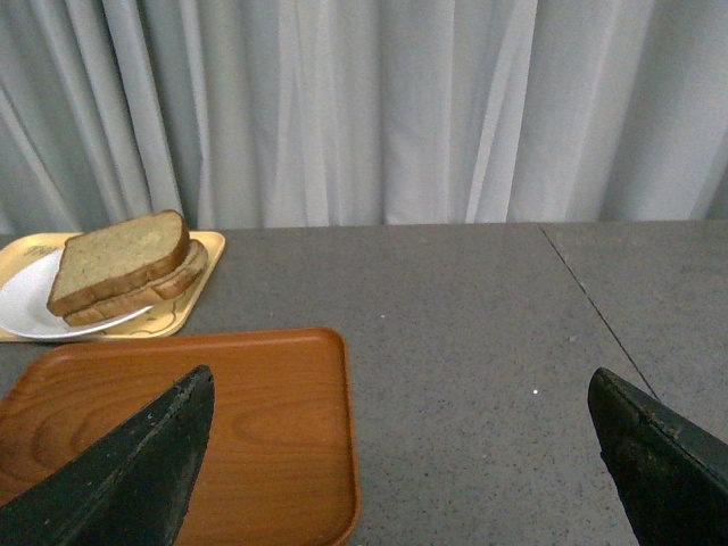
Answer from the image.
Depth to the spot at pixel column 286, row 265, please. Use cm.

The camera is 60.1 cm from the spot at pixel column 286, row 265.

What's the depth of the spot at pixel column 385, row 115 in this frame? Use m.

Roughly 0.598 m from the viewpoint.

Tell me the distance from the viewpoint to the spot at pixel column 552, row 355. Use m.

The depth is 0.450 m.

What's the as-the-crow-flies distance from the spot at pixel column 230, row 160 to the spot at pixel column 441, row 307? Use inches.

~14.4 in

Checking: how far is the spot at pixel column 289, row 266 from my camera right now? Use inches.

Maybe 23.5 in.

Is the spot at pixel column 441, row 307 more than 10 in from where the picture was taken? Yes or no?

yes

